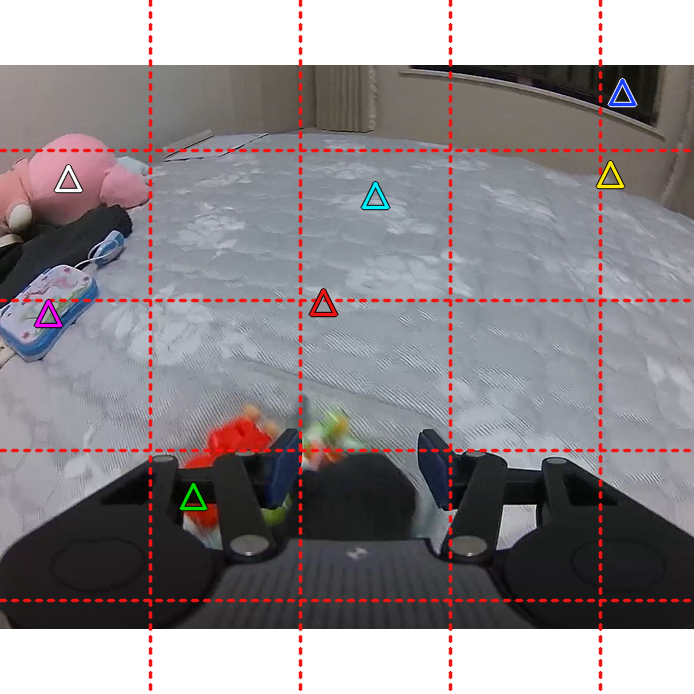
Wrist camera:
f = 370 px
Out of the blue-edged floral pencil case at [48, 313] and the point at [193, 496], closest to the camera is the point at [193, 496].
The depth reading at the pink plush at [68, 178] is 56 cm.
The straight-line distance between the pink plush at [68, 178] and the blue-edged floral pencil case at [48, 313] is 42 cm.
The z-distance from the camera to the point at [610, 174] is 140 cm.
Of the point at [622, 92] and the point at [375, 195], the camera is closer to the point at [375, 195].
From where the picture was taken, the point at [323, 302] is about 40 cm away.
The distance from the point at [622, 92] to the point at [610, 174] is 50 cm.
